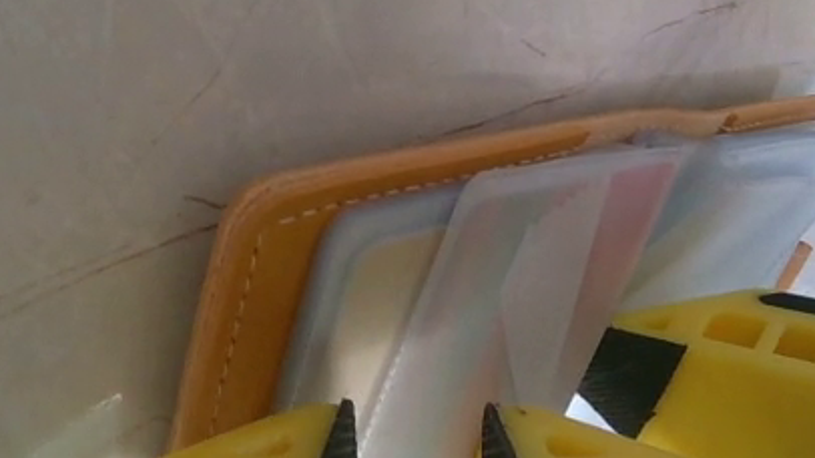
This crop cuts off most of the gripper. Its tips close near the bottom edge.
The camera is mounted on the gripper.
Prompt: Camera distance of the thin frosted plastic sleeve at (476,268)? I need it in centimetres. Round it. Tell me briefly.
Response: 10 centimetres or so.

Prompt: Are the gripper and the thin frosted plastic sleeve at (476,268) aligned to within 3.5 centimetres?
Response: Yep

